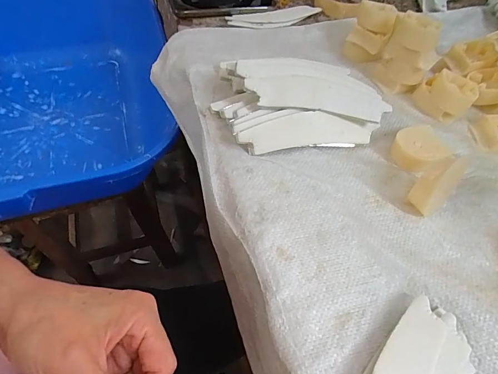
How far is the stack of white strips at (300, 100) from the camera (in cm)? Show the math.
Edge pixels: (211, 110), (381, 97)
True size ~ 18.2 cm
Apparent size = sqrt((381 - 211)**2 + (110 - 97)**2) = 170 px
Focal length ~ 330 px
Depth = focal length * true size / apparent size = 330 * 18.2 / 170 = 35.3 cm
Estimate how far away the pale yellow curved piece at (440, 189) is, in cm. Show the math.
Edge pixels: (464, 157), (419, 212)
True size ~ 6.5 cm
Apparent size = sqrt((464 - 419)**2 + (212 - 157)**2) = 71 px
Depth = focal length * true size / apparent size = 330 * 6.5 / 71 = 30.2 cm
